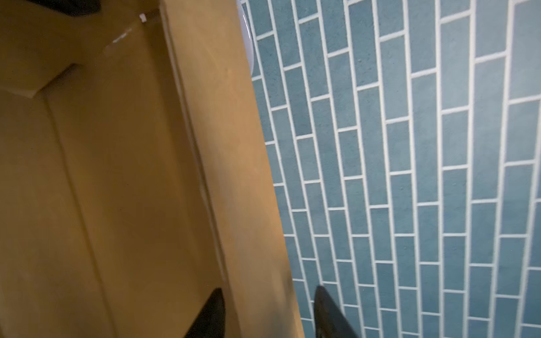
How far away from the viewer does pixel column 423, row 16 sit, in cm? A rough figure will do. 34
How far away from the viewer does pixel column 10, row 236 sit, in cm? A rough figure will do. 13
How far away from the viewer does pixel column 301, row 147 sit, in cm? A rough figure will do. 47
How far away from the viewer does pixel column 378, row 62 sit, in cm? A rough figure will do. 38
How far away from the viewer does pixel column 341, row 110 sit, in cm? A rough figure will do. 42
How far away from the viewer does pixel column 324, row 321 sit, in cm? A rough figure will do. 8
